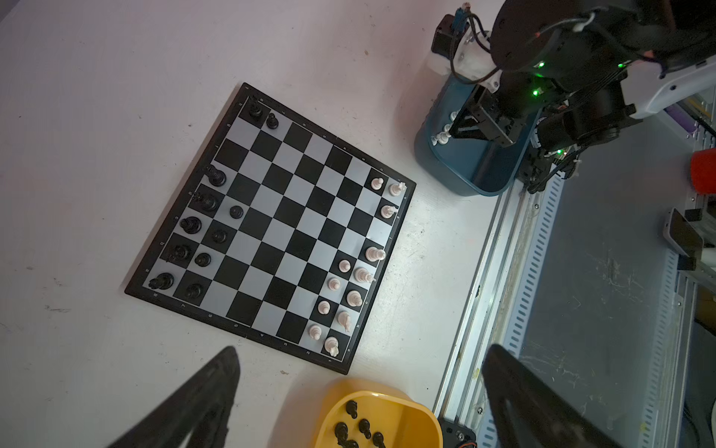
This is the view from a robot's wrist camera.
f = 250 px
### Pixel column 487, row 323 or pixel column 615, row 368: which one is farther away from the camera?
pixel column 615, row 368

### From the camera, how far is pixel column 635, row 325?
about 20.7in

### Give the range difference of pixel column 438, row 254 relative to pixel column 131, row 370.
about 5.0in

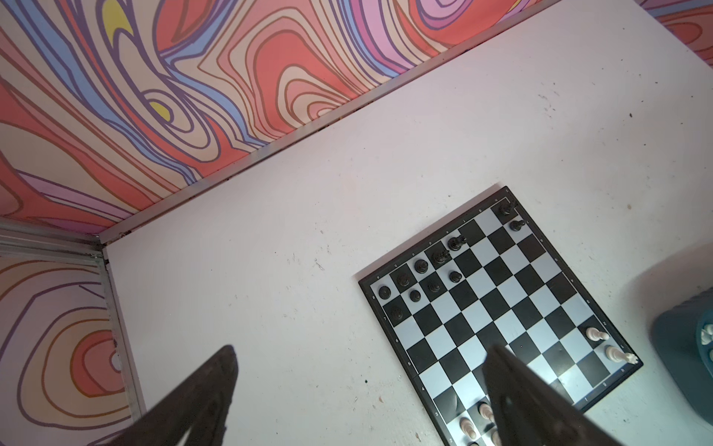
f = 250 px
### Pixel column 342, row 208 or pixel column 396, row 387: which one is farther away from the camera?
pixel column 342, row 208

### From the camera, how far is pixel column 596, row 285?
about 14.9in

### Give the range difference of pixel column 97, row 285 relative to pixel column 195, row 417.
about 14.5in

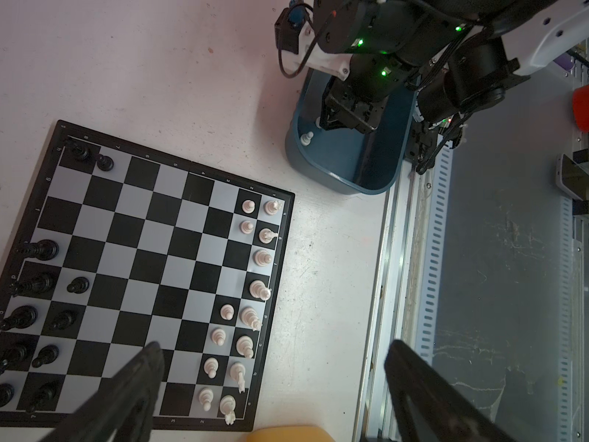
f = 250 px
### Pixel column 459, row 168 or pixel column 224, row 387: which one is farther away from the camera?
pixel column 459, row 168

### From the camera, how far is pixel column 19, row 425?
about 8.4in

### Give the range difference of pixel column 400, row 248 relative to pixel column 37, row 143.
about 7.2in

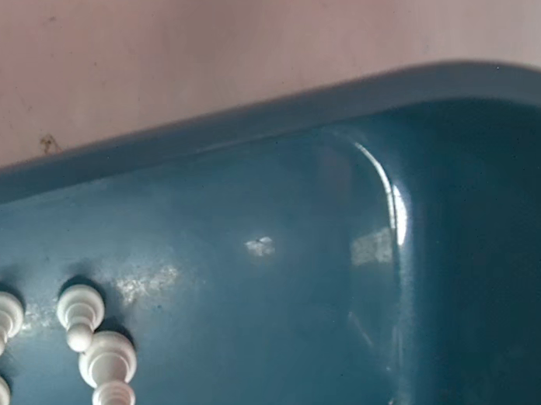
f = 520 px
### From the camera, how far is pixel column 428, row 54?
about 7.1in

